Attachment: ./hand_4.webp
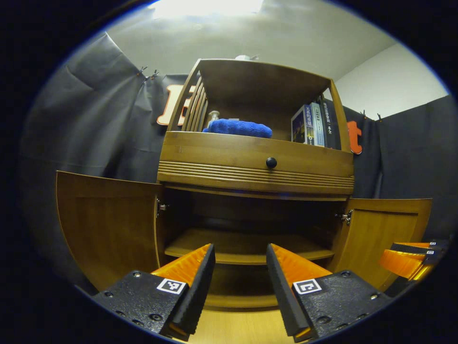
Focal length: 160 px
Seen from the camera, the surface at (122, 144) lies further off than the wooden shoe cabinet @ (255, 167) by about 10.5 inches.
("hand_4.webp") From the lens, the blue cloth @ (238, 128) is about 15.4 inches away.
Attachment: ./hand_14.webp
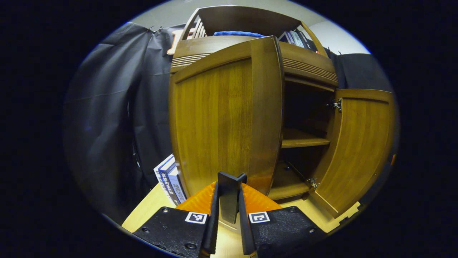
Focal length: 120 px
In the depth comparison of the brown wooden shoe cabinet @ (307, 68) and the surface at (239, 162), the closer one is the surface at (239, 162).
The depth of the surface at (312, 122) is 16.0 inches.
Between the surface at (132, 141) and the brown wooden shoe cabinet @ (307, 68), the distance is 35.7 inches.
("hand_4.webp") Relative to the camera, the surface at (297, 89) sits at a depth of 21.5 inches.
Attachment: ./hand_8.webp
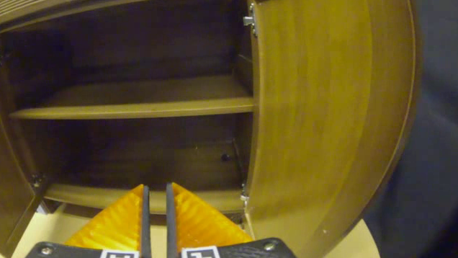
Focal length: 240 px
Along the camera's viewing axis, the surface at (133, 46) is 22.5 inches out.
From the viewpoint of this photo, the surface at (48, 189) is 18.3 inches away.
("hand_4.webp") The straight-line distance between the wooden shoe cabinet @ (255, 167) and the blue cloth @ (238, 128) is 5.3 inches.
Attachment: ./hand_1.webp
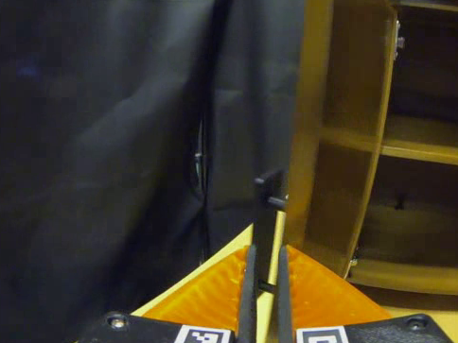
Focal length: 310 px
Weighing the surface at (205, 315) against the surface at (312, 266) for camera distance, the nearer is the surface at (205, 315).
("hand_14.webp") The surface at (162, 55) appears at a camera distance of 19.9 inches.
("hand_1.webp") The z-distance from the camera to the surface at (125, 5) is 16.7 inches.
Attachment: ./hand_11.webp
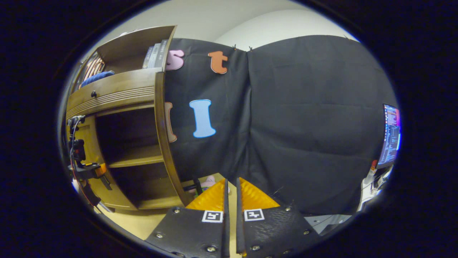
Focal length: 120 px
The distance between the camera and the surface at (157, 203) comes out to 14.8 inches.
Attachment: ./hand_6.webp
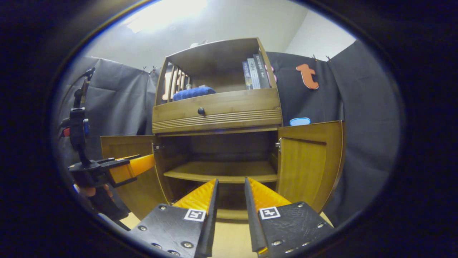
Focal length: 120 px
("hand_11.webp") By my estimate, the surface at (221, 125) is 35.6 inches from the camera.
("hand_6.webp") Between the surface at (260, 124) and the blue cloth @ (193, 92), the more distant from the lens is the blue cloth @ (193, 92).
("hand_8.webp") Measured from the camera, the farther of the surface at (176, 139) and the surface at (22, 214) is the surface at (176, 139).
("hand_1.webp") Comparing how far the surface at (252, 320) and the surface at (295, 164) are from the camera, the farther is the surface at (295, 164).
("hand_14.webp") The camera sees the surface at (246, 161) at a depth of 5.2 inches.
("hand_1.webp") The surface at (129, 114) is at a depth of 20.8 inches.
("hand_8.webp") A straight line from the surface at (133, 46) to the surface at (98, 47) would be 4.4 inches long.
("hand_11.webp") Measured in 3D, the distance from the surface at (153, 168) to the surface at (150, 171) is 1.3 inches.
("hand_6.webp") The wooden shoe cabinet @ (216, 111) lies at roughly 15.4 inches from the camera.
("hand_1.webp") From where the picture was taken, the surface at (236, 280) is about 4.4 inches away.
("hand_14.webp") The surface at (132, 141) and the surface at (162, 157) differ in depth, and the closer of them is the surface at (132, 141).
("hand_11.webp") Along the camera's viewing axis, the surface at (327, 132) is 19.6 inches out.
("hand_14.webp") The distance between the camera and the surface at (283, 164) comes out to 26.1 inches.
